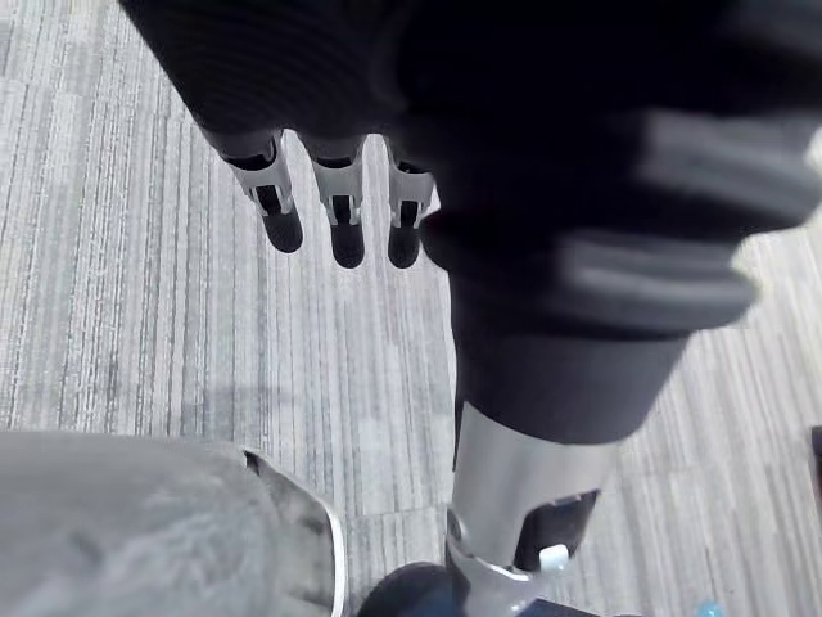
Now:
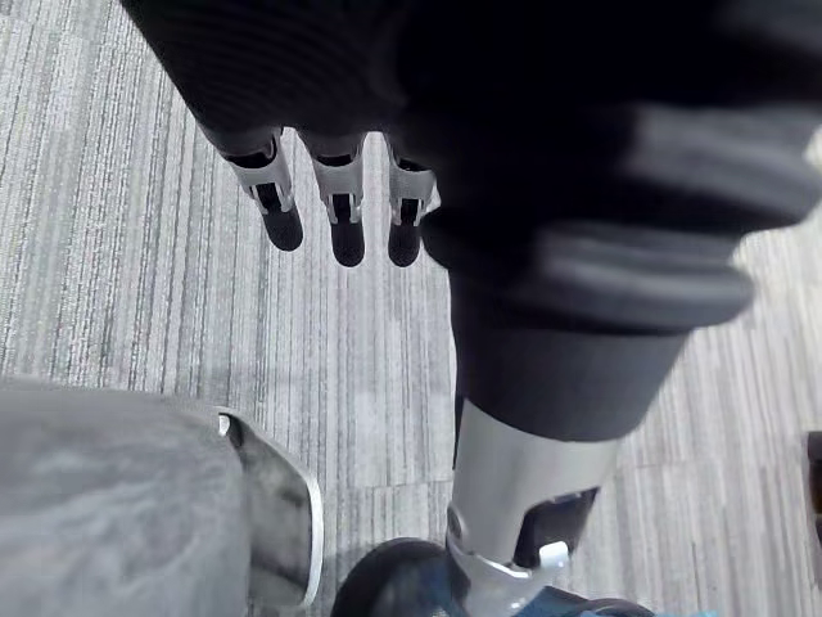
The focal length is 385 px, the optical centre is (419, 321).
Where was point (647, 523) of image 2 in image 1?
[659, 532]
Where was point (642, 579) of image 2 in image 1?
[658, 588]
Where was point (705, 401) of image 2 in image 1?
[706, 404]
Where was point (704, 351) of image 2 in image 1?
[701, 354]
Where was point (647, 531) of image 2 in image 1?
[659, 540]
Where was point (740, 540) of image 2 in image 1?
[753, 542]
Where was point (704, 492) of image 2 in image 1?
[713, 496]
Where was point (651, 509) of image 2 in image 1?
[661, 517]
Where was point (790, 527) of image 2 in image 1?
[802, 525]
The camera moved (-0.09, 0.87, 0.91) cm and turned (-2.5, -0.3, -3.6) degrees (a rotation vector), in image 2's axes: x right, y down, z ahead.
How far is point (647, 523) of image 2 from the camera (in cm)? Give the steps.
In image 1: (659, 532)
Lens distortion: small
Corrected for the turn = (659, 532) rotated by (2.5, 0.3, 3.6) degrees = (643, 526)
Disparity in x = 643 − 647 = -4 px, too small to triangulate
Estimated depth ≈ 59.8 cm
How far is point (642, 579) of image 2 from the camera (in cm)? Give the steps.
In image 1: (658, 588)
Lens distortion: small
Corrected for the turn = (658, 588) rotated by (2.5, 0.3, 3.6) degrees = (637, 579)
Disparity in x = 637 − 642 = -5 px, too small to triangulate
Estimated depth ≈ 57.0 cm
